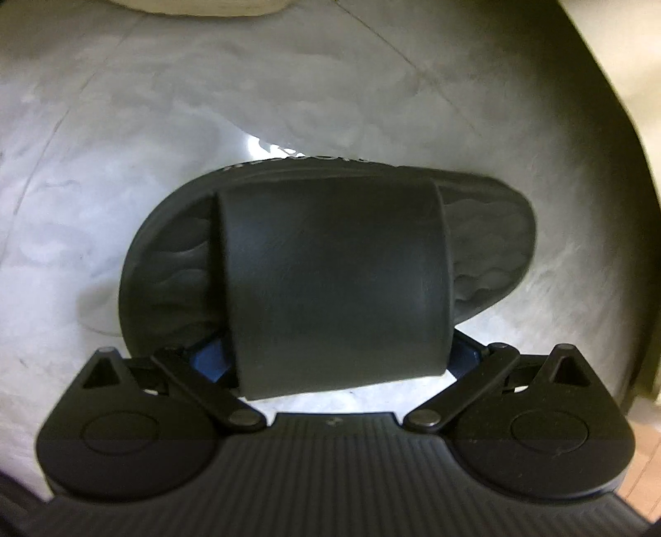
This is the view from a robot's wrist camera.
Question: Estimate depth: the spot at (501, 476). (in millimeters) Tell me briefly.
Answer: I'd say 39 millimeters.

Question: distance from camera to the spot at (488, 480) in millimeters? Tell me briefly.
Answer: It's 39 millimeters away.

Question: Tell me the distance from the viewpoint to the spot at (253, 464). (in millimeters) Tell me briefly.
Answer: Roughly 45 millimeters from the viewpoint.

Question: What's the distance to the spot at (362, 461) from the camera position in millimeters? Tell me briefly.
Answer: Maybe 47 millimeters.

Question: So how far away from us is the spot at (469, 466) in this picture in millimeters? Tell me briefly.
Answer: It's roughly 43 millimeters from the lens.

